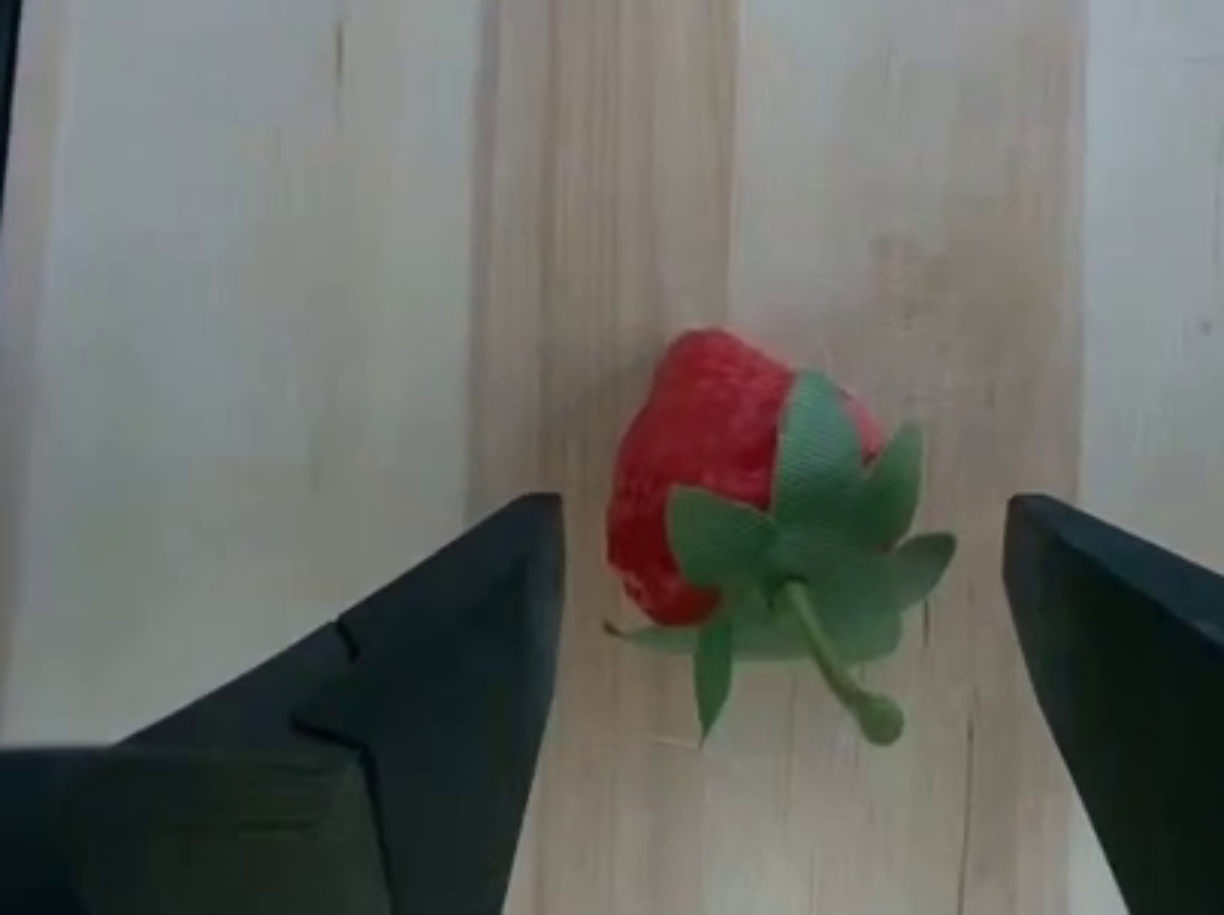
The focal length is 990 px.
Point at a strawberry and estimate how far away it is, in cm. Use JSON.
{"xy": [766, 487], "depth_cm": 9.1}
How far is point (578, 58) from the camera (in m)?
0.124
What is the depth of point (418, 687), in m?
0.064
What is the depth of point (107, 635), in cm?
12.2
